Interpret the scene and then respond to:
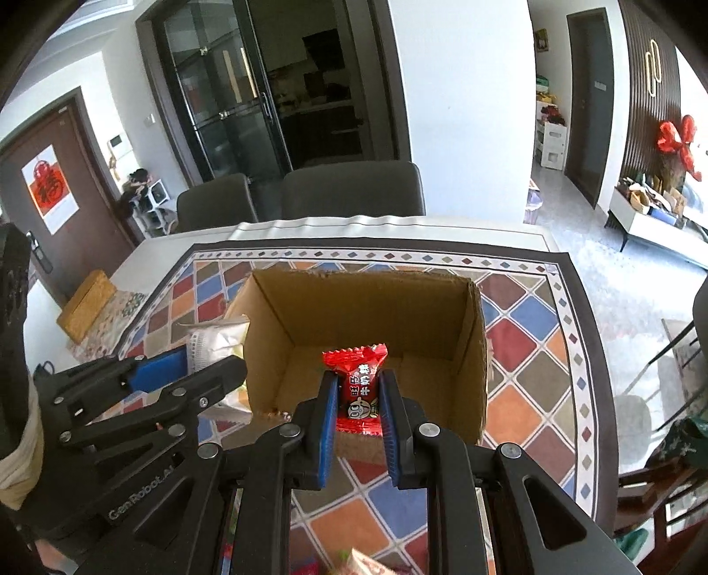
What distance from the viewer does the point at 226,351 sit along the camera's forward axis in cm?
13.8

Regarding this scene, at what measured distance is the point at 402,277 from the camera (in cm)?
24.0

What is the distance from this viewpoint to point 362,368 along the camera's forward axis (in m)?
0.105

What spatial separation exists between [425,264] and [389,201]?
0.725ft

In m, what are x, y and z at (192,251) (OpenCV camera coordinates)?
(-0.483, -0.156, 0.682)

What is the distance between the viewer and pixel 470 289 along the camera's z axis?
0.222 meters

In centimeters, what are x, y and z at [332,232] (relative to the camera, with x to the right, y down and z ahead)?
(-5.5, -15.9, 58.8)

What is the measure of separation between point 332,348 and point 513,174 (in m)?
1.233

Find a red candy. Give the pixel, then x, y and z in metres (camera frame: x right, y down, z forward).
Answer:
(356, 380), at (0.000, 0.030, 0.105)

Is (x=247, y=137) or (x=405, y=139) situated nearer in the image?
(x=405, y=139)

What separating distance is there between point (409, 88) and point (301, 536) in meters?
1.375

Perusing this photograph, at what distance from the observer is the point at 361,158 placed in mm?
2811

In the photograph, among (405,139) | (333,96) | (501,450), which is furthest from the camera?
(333,96)

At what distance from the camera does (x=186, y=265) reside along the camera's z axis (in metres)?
0.633

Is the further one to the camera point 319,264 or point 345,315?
point 319,264

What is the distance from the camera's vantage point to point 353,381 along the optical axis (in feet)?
0.344

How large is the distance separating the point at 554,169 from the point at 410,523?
369.8cm

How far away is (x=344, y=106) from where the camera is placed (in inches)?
99.32
